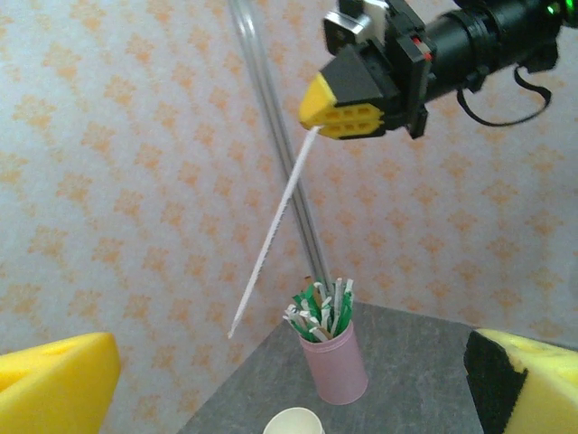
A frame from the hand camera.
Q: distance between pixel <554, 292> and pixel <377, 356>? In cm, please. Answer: 37.0cm
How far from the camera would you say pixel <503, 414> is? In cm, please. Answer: 7.8cm
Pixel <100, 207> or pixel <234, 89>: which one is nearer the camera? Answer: pixel <100, 207>
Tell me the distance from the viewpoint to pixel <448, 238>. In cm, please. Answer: 77.6cm
